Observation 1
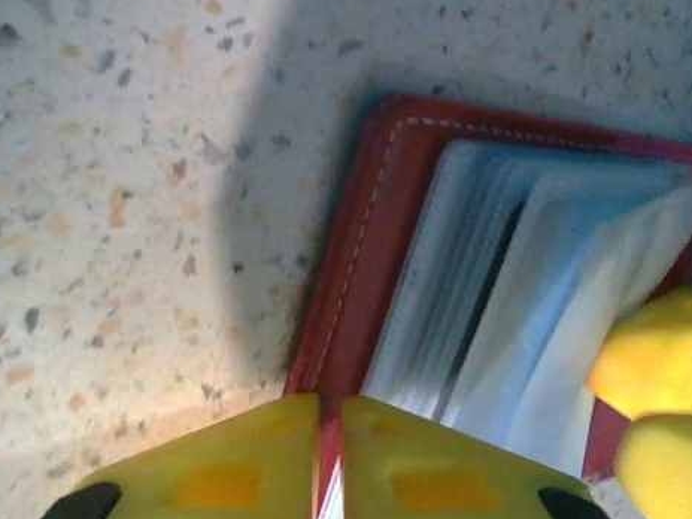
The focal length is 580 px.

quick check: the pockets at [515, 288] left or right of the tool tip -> right
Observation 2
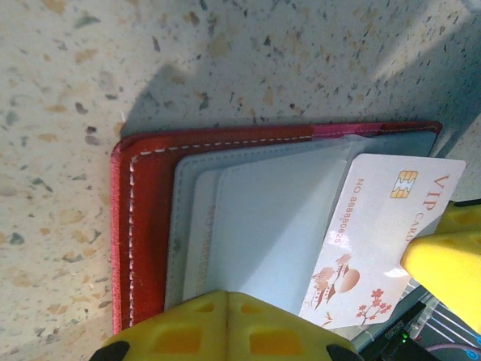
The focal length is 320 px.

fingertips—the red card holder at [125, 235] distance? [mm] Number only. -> 42
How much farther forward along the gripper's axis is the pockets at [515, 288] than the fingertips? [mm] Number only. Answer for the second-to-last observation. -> 14
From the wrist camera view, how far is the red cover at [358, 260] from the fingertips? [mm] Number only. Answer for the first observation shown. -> 29
